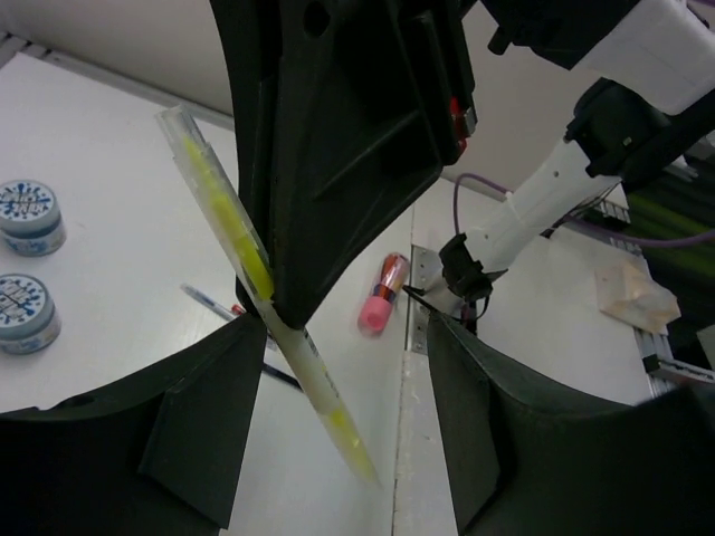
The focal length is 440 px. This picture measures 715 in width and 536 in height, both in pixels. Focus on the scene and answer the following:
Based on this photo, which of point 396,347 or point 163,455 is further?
point 396,347

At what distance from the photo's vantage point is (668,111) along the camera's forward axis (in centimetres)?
35.7

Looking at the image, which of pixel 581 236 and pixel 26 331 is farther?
pixel 581 236

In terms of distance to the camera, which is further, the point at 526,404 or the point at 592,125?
the point at 592,125

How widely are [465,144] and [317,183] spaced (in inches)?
2.42

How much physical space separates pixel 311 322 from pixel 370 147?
1.686 ft

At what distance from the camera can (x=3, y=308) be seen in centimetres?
43.1

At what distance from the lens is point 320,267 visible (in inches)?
4.99

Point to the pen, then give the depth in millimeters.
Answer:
(240, 249), 111 millimeters

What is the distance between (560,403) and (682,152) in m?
0.429

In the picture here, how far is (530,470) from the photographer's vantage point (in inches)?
2.41

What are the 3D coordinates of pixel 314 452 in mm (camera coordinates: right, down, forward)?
(-58, 229, 539)

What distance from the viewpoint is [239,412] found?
0.123m

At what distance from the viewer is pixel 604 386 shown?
767 millimetres

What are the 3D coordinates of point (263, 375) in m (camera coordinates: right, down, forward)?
(-0.128, 0.139, 0.566)

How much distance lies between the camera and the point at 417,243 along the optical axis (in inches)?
30.91

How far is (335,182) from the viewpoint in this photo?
129 millimetres

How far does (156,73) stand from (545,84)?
26.85 inches
